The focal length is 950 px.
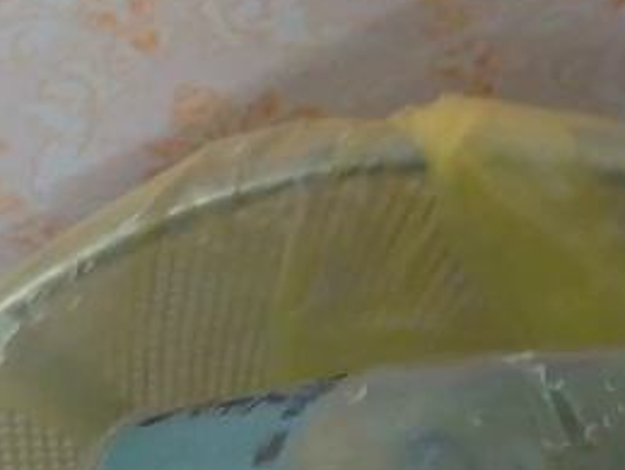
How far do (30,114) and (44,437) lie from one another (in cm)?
10.4

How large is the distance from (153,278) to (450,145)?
0.063 metres

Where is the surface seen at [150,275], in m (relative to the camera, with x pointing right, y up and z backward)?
(-0.030, -0.008, -0.179)

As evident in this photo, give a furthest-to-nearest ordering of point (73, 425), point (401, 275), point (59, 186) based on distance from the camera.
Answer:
point (59, 186)
point (73, 425)
point (401, 275)

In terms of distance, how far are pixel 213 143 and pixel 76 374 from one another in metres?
0.103

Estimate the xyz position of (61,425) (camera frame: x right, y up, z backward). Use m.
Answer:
(-0.050, -0.037, -0.188)

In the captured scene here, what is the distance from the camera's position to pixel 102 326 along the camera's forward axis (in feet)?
0.601

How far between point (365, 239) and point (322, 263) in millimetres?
10

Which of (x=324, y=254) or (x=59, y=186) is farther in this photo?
(x=59, y=186)

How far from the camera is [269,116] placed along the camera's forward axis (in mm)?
266

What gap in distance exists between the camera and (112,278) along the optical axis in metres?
0.179

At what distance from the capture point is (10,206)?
28.6 cm

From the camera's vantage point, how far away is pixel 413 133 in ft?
0.522

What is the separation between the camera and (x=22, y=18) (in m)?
0.232

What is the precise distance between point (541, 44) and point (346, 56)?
5.3cm

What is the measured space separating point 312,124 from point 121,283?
10.5 centimetres

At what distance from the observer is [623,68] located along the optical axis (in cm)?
26.2

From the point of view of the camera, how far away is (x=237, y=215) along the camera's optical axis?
17.1 cm

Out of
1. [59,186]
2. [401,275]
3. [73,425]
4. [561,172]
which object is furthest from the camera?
[59,186]

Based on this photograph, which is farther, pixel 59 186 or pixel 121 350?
pixel 59 186

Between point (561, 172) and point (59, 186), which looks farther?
point (59, 186)

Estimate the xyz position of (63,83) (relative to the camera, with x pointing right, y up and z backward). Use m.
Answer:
(-0.066, 0.041, -0.250)

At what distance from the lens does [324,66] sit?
0.830 ft
